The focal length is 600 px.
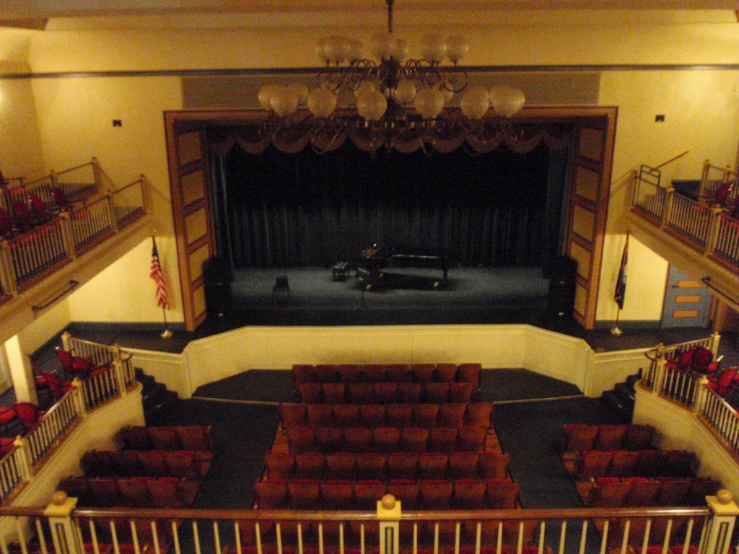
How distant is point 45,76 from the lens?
35.8 ft

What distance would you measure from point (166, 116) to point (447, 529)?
8.42 m

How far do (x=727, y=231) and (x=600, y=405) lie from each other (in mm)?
4082

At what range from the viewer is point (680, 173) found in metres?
11.1

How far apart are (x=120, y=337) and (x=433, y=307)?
6.42 metres

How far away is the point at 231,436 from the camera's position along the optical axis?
10.1m

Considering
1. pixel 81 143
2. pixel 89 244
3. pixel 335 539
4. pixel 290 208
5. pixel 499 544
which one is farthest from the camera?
pixel 290 208

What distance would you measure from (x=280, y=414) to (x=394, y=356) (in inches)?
106

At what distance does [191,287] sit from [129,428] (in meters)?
3.35

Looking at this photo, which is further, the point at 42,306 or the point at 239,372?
the point at 239,372

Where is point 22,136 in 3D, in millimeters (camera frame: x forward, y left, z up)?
(10742, 6251, 2525)

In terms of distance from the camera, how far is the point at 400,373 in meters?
11.0

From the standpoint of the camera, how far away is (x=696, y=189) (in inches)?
433

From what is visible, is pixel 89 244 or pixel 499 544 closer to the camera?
pixel 499 544

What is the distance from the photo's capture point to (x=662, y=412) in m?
9.26

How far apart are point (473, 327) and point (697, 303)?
4.50 m

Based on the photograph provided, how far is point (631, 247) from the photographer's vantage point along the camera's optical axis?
37.9ft

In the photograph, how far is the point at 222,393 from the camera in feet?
37.9

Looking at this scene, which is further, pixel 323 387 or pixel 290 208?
pixel 290 208

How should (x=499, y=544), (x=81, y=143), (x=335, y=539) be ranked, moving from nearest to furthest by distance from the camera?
(x=499, y=544) < (x=335, y=539) < (x=81, y=143)

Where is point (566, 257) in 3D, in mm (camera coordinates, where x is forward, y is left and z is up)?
(12555, -4135, 402)

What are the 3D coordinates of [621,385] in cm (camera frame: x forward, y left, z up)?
(1088, -459, -198)

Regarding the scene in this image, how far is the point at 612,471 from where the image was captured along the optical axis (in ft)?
27.9
